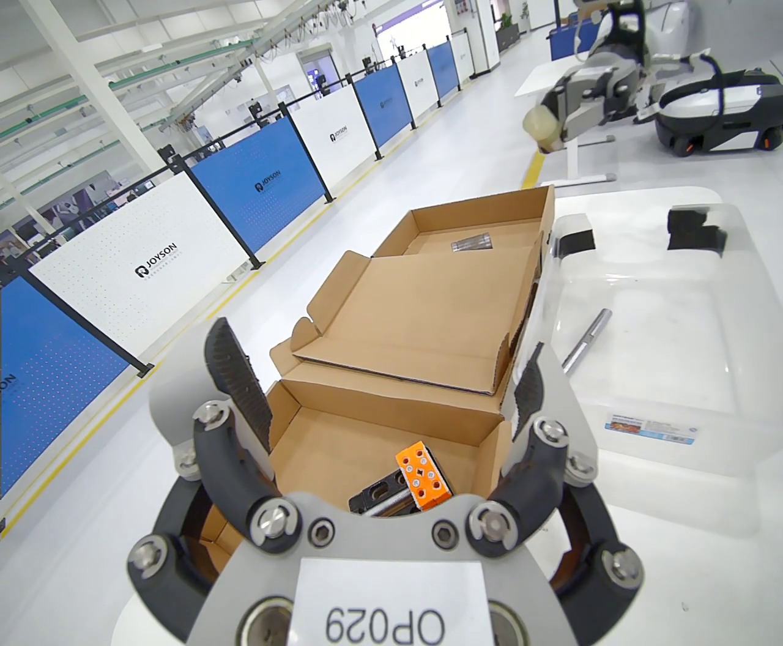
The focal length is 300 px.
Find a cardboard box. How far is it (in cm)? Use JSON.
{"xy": [425, 312], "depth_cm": 44.0}
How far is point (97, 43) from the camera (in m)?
2.796
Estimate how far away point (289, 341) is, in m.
0.478
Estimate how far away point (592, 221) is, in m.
0.521
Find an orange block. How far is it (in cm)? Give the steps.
Position in the image: (428, 487)
Edges: (407, 483), (437, 468)
Size in the image = √((437 − 407)² + (483 − 468)²) = 34 px
True size ≈ 3.2 cm
Distance from the camera = focal length × true size / size in the image = 300 × 3.2 / 34 = 28.2 cm
